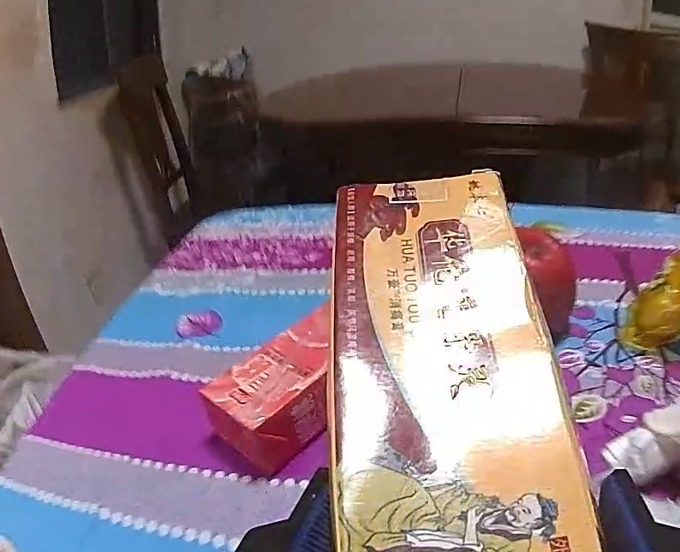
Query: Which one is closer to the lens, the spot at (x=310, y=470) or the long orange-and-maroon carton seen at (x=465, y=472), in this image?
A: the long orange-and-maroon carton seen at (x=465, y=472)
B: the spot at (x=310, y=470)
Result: A: the long orange-and-maroon carton seen at (x=465, y=472)
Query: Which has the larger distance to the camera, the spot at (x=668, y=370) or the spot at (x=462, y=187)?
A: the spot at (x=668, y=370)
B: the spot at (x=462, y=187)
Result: A: the spot at (x=668, y=370)
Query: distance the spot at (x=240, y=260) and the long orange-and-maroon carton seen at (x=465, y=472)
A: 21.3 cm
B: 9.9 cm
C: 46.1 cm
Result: C: 46.1 cm
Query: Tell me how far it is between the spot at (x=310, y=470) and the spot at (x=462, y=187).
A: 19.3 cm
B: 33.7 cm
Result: A: 19.3 cm
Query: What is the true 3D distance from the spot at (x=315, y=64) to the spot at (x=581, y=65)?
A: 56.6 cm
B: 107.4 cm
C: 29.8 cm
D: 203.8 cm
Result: B: 107.4 cm
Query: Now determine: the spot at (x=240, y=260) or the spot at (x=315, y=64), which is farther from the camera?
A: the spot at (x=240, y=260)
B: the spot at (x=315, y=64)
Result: B: the spot at (x=315, y=64)
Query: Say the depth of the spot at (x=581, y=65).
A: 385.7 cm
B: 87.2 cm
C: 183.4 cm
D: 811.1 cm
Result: C: 183.4 cm
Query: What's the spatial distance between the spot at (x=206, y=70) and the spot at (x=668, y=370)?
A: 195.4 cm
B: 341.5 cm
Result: A: 195.4 cm
